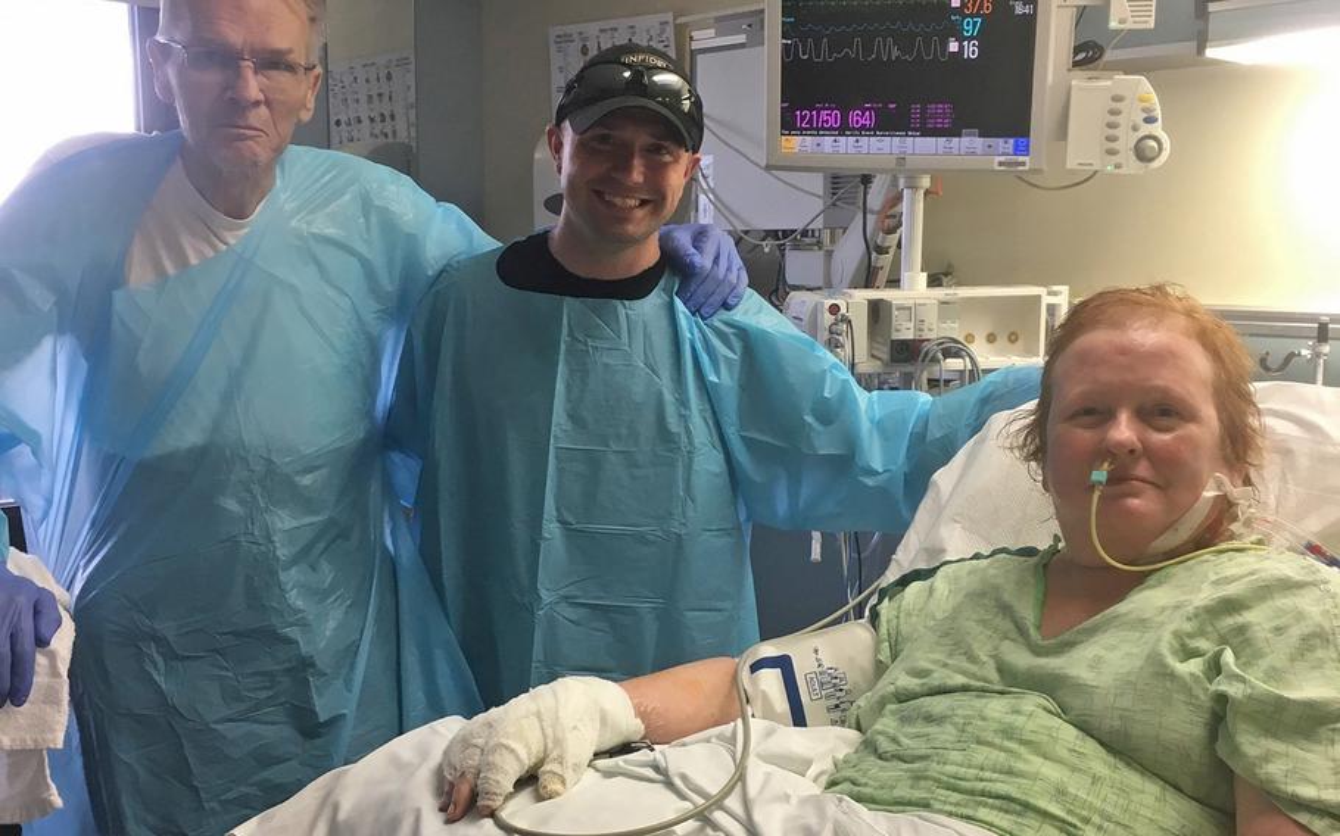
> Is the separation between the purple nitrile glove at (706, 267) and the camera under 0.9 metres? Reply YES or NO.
NO
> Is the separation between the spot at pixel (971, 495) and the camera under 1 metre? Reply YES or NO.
NO
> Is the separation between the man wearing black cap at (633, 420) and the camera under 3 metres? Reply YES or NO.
YES
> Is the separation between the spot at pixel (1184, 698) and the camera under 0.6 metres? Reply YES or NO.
NO
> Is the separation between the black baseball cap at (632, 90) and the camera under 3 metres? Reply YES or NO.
YES
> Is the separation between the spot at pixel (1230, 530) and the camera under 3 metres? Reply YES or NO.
YES
